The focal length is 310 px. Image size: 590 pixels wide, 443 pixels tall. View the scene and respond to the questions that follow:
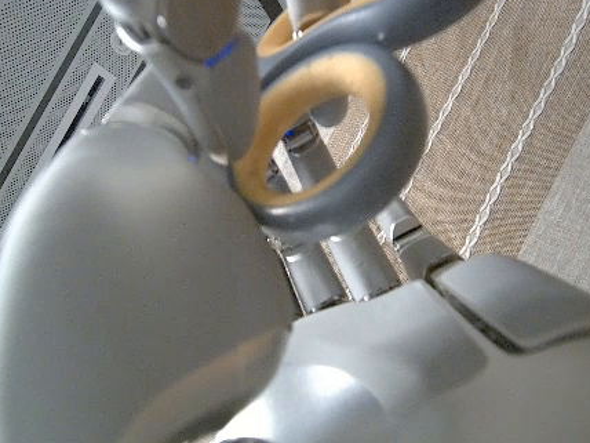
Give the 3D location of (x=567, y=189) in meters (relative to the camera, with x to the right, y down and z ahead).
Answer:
(0.335, -0.036, 0.384)

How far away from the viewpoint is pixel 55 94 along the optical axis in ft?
3.29

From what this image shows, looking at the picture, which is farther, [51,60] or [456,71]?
[51,60]

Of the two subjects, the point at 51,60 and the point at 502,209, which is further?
the point at 51,60

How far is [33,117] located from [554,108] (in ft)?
4.37

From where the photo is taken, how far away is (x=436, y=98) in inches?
19.28

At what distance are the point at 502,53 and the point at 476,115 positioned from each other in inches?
3.74

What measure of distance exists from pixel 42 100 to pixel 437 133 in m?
1.18

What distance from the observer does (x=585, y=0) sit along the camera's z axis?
426 millimetres

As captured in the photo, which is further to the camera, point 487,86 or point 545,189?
point 487,86

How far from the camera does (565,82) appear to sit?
16.32 inches

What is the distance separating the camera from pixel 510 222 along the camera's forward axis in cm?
40.2

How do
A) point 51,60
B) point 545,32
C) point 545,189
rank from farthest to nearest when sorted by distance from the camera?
point 51,60
point 545,32
point 545,189

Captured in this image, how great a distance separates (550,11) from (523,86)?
10.9cm

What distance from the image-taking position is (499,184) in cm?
41.9

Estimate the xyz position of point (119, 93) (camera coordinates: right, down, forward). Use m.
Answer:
(-0.652, -0.435, 1.133)

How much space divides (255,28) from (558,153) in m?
1.37

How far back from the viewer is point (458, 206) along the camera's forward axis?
435 millimetres

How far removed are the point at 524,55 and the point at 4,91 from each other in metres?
1.29

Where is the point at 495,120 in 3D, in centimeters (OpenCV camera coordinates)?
(28.4, -13.1, 44.2)

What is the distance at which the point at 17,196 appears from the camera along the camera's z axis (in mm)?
1041

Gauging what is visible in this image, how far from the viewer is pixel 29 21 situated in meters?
0.89

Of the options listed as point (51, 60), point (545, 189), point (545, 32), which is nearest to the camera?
point (545, 189)
